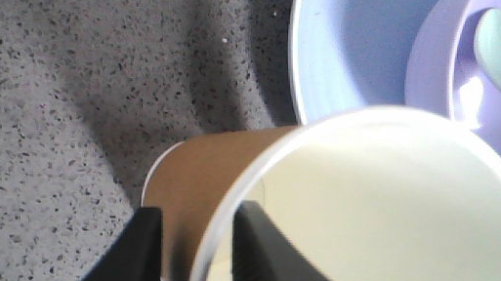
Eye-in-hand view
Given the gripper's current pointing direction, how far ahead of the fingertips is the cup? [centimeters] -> 1.7 cm
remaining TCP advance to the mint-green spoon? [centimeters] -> 13.2 cm
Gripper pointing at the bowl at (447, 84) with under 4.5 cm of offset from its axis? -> no
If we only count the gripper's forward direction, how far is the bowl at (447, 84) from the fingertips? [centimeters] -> 8.0 cm
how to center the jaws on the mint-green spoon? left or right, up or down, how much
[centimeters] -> 14.8 cm to the right / 1.5 cm up
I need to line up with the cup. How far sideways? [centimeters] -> 5.4 cm to the right
